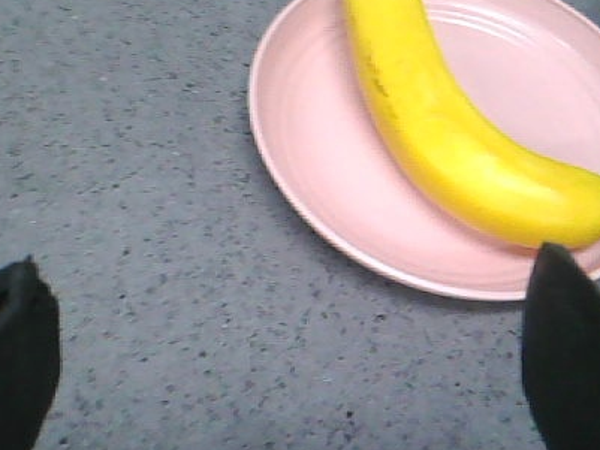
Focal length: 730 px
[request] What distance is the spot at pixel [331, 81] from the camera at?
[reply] around 36.0 cm
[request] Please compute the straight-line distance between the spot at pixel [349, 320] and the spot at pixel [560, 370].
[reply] around 20.4 cm
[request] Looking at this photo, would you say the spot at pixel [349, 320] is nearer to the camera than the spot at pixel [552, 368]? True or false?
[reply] false
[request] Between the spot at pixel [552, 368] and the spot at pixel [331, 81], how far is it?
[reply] around 27.4 cm
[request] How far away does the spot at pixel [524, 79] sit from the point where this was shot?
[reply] around 37.4 cm
